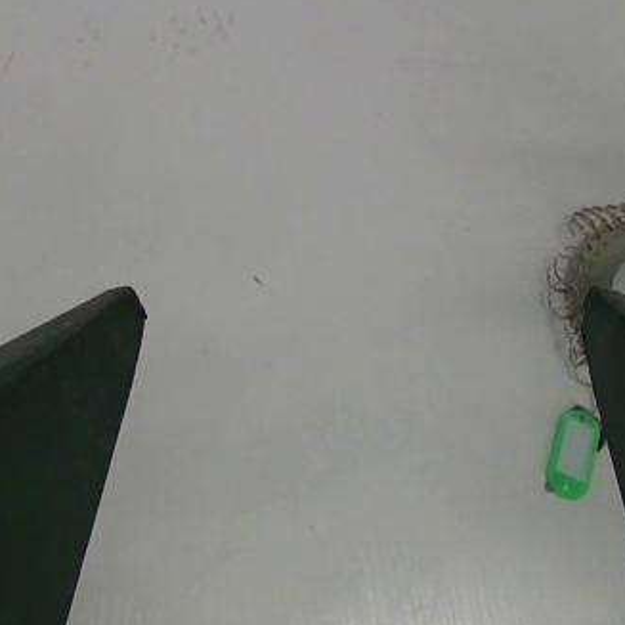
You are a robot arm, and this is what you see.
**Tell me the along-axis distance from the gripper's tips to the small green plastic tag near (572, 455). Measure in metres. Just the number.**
0.070

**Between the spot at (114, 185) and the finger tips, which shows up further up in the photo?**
the spot at (114, 185)

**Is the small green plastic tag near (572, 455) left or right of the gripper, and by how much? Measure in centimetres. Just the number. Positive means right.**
+10.9

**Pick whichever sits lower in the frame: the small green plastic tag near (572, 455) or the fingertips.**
the small green plastic tag near (572, 455)

